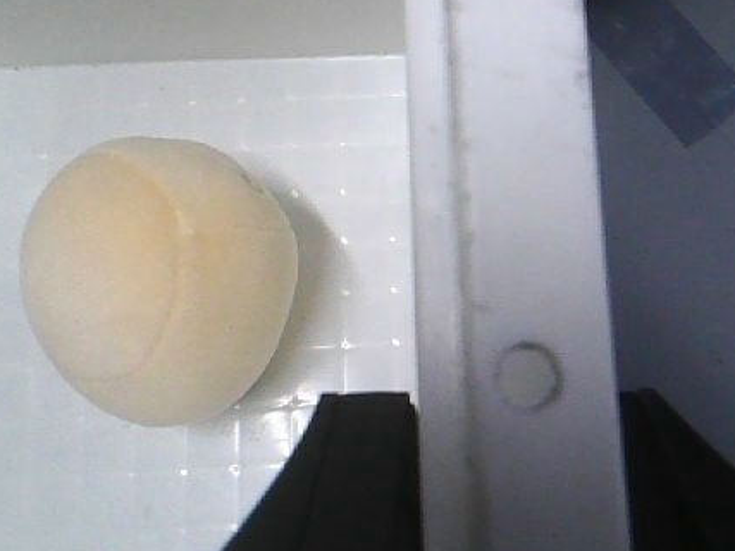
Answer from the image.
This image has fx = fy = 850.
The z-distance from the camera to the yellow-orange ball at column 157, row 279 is 23.5 cm.
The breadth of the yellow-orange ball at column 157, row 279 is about 8.4 cm.
